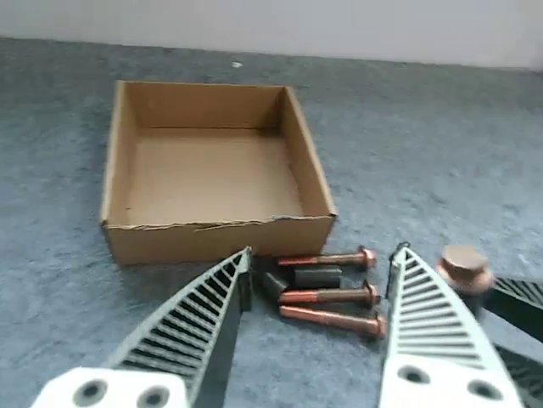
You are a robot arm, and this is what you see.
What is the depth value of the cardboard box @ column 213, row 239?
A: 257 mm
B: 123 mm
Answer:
A
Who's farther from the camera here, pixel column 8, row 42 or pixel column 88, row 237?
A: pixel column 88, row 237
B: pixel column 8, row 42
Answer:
B
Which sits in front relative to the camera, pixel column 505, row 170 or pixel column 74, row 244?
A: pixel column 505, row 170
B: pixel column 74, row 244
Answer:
B
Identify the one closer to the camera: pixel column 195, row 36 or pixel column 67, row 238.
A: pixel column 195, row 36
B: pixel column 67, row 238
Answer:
B
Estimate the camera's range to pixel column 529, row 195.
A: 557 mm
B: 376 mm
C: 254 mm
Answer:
B
